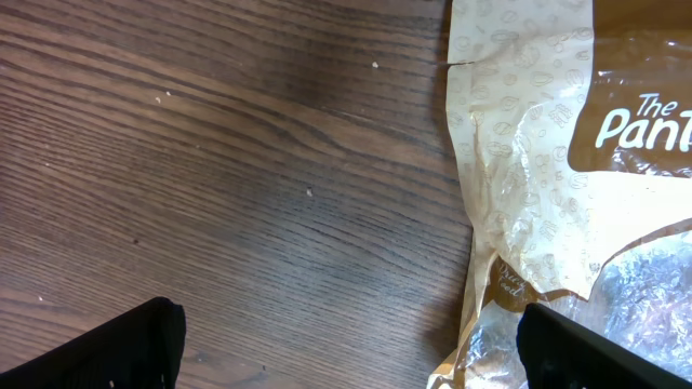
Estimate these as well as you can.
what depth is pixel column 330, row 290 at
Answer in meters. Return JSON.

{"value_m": 0.182}

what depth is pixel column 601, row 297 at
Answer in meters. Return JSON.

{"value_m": 0.133}

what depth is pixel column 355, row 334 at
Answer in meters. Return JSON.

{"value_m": 0.191}

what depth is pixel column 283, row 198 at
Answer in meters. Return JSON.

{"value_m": 0.167}

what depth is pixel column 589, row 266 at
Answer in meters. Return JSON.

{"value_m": 0.129}

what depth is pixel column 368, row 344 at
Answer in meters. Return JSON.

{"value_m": 0.192}

